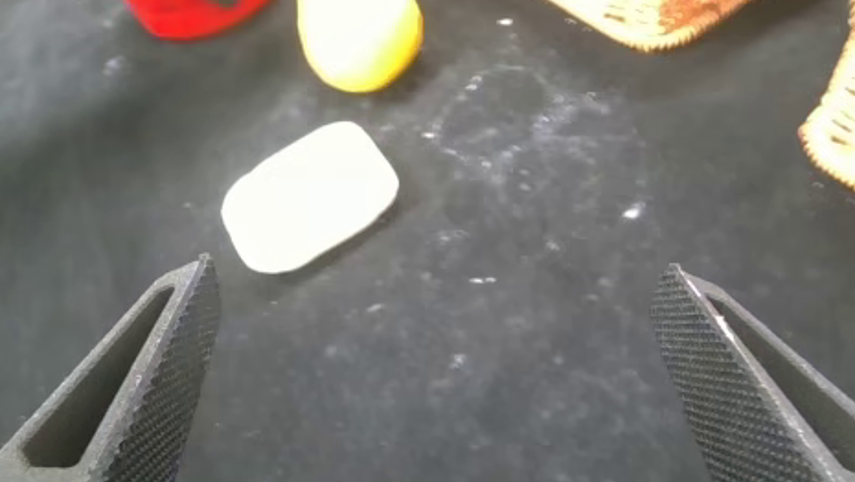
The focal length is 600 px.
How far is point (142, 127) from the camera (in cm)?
41.3
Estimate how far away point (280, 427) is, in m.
0.27
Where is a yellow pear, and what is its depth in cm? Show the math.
Pixel: (361, 19)
Edge pixels: (300, 34), (421, 34)
Size in the image = 421 - 300 = 121 px
True size ~ 7.0 cm
Depth = focal length * true size / size in the image = 600 * 7.0 / 121 = 34.7 cm
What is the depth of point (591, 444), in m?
0.22
